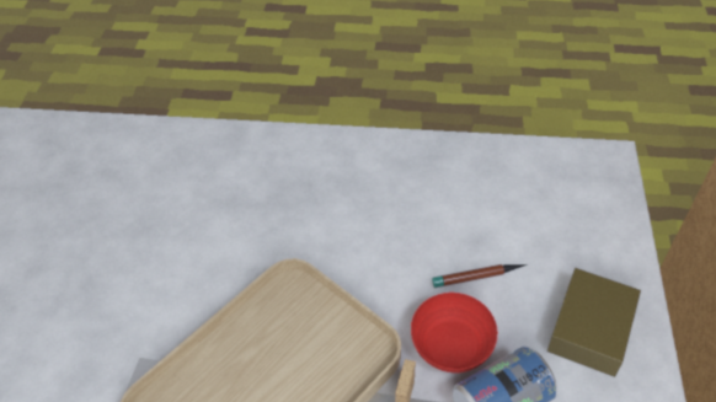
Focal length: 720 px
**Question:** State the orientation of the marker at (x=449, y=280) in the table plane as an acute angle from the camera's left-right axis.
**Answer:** 11°

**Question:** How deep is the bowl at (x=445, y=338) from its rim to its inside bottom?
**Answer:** 3.9 centimeters

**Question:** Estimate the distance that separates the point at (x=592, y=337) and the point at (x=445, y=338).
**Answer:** 19.1 centimeters

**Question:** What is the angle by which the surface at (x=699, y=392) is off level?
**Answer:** 90°

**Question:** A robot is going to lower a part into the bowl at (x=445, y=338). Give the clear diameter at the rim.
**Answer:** 11.1 centimeters

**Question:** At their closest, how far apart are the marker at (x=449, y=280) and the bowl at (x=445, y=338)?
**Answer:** 4.1 centimeters

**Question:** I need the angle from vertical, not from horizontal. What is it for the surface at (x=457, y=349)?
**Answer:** 90°

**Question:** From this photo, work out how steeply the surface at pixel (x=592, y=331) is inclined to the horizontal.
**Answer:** 0°

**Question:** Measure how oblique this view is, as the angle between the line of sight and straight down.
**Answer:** 39°

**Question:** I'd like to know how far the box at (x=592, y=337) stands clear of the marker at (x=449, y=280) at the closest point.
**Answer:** 6.4 centimeters

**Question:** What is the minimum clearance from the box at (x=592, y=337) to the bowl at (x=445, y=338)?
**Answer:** 7.0 centimeters

